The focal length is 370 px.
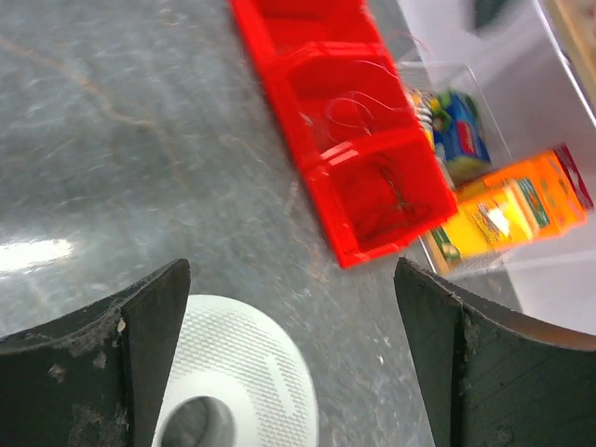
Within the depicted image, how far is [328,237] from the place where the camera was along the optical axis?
0.42 m

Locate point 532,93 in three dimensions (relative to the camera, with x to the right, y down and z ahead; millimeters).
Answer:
(379, -210, 578)

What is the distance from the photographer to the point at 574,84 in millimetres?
358

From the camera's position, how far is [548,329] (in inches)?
3.11

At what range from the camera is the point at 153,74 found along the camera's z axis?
1.242 ft

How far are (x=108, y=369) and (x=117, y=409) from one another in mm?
12

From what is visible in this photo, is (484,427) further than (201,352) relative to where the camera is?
No

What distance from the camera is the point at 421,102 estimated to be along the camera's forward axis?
0.55 m

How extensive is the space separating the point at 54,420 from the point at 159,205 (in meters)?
0.30

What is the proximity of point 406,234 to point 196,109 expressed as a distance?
272 mm

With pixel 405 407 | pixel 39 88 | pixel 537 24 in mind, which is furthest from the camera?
pixel 537 24

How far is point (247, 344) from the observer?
0.29m

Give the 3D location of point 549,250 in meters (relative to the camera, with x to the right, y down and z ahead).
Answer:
(0.432, 0.044, 0.614)

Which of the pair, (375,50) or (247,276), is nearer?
(247,276)

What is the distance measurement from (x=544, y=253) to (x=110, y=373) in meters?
0.71

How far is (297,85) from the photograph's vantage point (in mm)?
453

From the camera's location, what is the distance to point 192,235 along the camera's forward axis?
1.167 ft

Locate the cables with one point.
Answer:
[397, 197]
